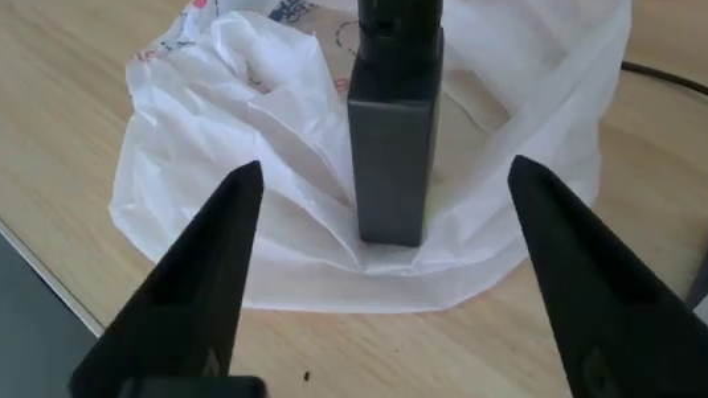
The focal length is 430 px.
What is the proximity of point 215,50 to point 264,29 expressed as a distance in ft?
0.116

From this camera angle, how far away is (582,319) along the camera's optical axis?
88 mm

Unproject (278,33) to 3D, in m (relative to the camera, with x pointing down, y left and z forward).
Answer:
(-0.094, 0.043, 0.243)

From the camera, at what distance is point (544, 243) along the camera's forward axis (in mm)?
107

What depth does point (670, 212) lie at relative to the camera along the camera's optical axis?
0.855ft

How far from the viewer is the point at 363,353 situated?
0.219 m

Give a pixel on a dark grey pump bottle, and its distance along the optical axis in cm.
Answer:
[396, 110], 15.0 cm

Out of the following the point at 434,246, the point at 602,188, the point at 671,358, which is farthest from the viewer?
the point at 602,188

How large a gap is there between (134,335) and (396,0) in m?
0.118

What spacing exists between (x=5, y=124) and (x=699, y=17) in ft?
1.861

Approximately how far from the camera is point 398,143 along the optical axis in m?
0.161

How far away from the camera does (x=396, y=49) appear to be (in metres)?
0.149

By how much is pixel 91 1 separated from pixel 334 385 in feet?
1.466

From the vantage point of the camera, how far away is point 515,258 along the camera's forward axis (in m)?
0.225

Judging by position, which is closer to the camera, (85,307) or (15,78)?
(85,307)

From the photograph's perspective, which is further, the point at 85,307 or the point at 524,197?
the point at 85,307

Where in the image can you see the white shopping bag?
(278, 152)

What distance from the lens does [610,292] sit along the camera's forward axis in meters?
0.083

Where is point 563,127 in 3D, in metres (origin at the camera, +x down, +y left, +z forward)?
(-0.036, -0.106, 0.217)
